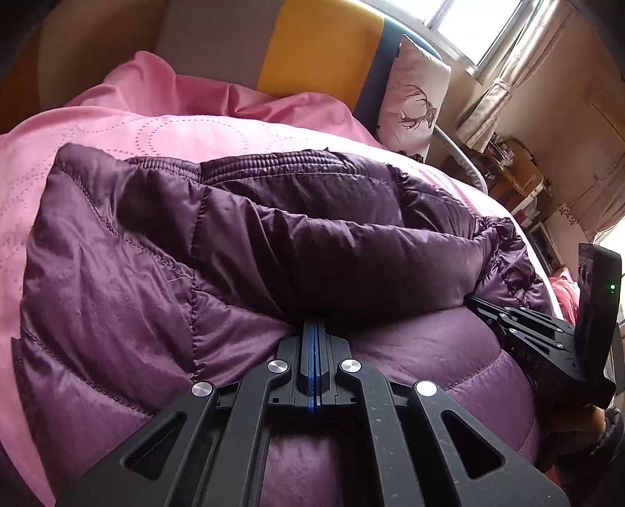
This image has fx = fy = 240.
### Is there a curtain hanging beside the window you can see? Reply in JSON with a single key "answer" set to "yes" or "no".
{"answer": "yes"}

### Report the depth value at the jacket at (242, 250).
That's 10.3 cm.

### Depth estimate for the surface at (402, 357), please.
The surface at (402, 357) sits about 9.9 cm away.

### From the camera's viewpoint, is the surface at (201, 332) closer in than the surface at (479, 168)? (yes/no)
yes

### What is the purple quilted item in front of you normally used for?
It is normally worn over other clothes to keep a person warm in cold weather.

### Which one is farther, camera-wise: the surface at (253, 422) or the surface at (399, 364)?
The surface at (399, 364).

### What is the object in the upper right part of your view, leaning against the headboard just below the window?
It is a light pink pillow with a dark deer design on it.

